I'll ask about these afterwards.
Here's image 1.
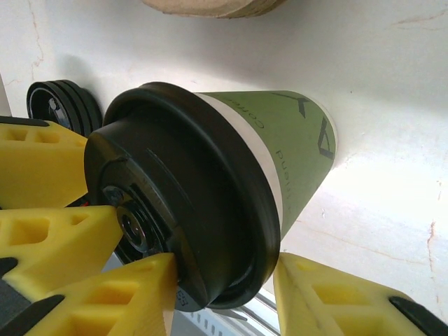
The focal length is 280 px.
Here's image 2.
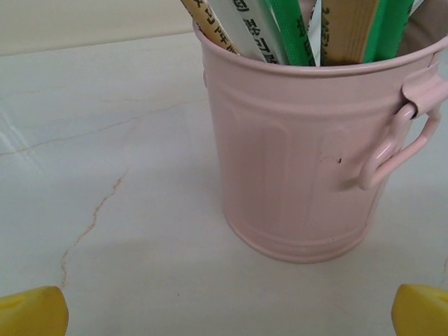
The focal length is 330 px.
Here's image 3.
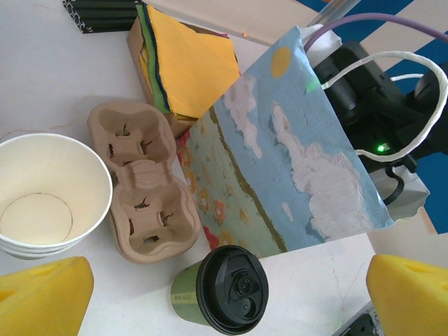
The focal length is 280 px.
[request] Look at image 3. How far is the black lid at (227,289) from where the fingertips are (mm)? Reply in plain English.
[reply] The gap from the gripper tips to the black lid at (227,289) is around 199 millimetres.
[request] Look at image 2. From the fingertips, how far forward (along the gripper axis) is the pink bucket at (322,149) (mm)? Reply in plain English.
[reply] The remaining forward travel before the fingers are even with the pink bucket at (322,149) is 41 millimetres.
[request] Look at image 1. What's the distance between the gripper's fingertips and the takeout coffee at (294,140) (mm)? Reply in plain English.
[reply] From the fingertips, the distance to the takeout coffee at (294,140) comes to 57 millimetres.
